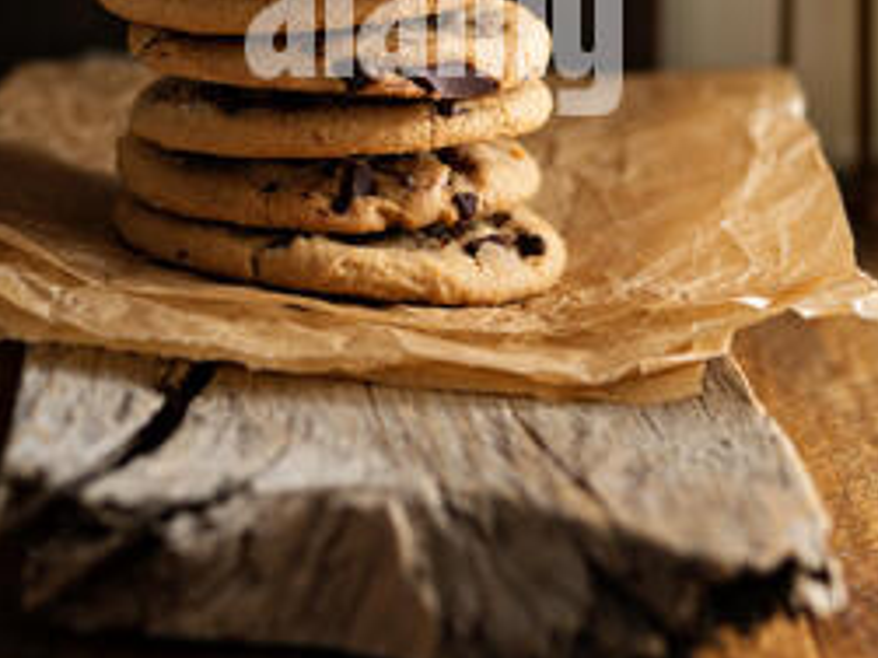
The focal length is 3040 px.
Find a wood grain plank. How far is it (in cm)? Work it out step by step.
Position in the image: (407, 519)
Endpoints: (1, 491), (827, 554)
Size in the image = √((827 - 1)² + (554 - 491)²) = 828 px
True size ≈ 14.3 cm
Distance from the camera = focal length · true size / size in the image = 3040 · 14.3 / 828 = 52.5 cm
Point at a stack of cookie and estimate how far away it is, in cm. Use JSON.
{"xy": [337, 96], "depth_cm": 61.2}
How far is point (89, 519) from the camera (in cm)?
52.7
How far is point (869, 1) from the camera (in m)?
0.741
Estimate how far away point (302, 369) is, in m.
0.574
